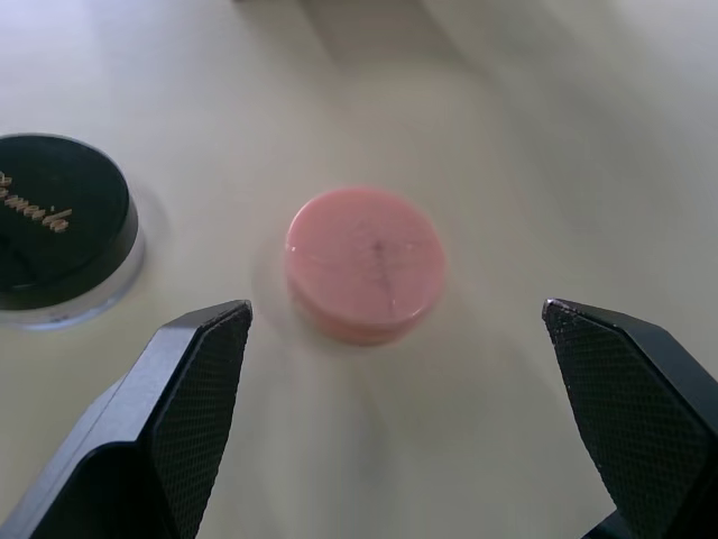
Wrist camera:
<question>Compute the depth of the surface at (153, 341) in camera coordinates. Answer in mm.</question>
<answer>Roughly 71 millimeters from the viewpoint.</answer>
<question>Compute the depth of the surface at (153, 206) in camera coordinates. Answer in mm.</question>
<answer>Roughly 162 millimeters from the viewpoint.</answer>
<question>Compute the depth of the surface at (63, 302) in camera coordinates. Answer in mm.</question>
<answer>Roughly 124 millimeters from the viewpoint.</answer>
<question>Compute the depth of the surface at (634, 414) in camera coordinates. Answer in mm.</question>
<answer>Roughly 70 millimeters from the viewpoint.</answer>
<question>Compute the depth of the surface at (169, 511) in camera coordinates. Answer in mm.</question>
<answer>Roughly 61 millimeters from the viewpoint.</answer>
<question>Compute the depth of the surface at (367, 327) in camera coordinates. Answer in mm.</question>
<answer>Roughly 136 millimeters from the viewpoint.</answer>
